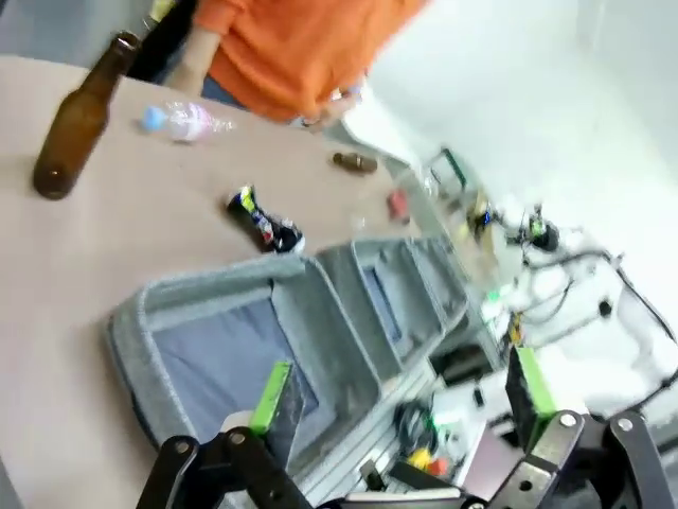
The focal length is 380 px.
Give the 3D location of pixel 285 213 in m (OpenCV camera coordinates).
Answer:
(-0.094, -0.082, 0.667)

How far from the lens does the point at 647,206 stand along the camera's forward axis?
8.864ft

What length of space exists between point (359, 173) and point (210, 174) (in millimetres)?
585

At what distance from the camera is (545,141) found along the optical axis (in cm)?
317.9

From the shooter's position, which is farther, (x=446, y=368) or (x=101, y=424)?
(x=446, y=368)

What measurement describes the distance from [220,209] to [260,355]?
0.723ft

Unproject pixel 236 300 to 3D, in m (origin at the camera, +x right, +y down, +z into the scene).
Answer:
(-0.127, 0.050, 0.463)

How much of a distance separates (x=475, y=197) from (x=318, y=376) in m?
2.416

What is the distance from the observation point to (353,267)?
0.551 meters

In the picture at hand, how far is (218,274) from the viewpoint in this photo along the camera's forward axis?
36.3 centimetres

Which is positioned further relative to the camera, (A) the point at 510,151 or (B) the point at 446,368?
(A) the point at 510,151

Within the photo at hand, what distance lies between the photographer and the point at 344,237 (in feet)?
2.661

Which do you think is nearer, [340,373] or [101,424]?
[101,424]

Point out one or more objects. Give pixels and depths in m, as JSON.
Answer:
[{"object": "black can", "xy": [263, 220], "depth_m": 0.536}]

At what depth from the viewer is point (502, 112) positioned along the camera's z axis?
10.982 feet

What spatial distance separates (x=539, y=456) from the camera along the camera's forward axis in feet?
0.240

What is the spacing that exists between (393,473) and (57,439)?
602mm

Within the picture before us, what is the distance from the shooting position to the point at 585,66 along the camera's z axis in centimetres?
282.1
